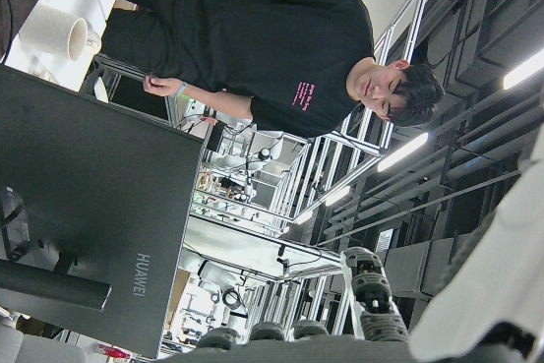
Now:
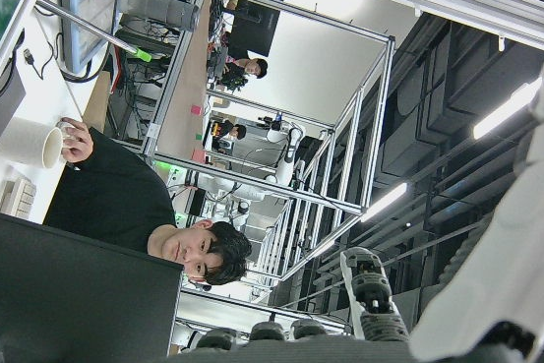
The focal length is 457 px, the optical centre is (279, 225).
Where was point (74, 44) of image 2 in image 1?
out of view
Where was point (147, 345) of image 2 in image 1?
[164, 222]
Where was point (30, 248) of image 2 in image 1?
[56, 112]
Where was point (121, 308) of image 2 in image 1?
[141, 181]
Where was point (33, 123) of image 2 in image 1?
[58, 10]
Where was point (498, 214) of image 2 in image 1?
on the gripper
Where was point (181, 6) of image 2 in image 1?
out of view
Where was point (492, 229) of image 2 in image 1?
on the gripper
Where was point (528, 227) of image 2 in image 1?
on the gripper
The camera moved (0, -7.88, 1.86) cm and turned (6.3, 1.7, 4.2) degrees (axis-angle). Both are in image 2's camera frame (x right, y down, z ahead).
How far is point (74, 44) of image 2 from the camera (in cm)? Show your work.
Match in image 1: out of view, so can't triangulate
Depth by eye ≈ 99.9 cm
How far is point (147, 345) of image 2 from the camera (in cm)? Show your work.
Match in image 1: (164, 222)
Lens distortion: small
Corrected for the turn = (164, 222) rotated by (-6.3, -1.7, -4.2) degrees = (151, 282)
Disparity in y = 282 − 345 = -63 px
Pixels from centre = 282 − 225 = 57 px
Depth = (focal length × move down − pixels from centre × move ahead) ÷ disparity = (457 × (-7.88) − 57 × 1.86) ÷ (-63) = (-3601.16 − 106.02) ÷ (-63) = -3707.18 ÷ (-63) = 58.8 cm
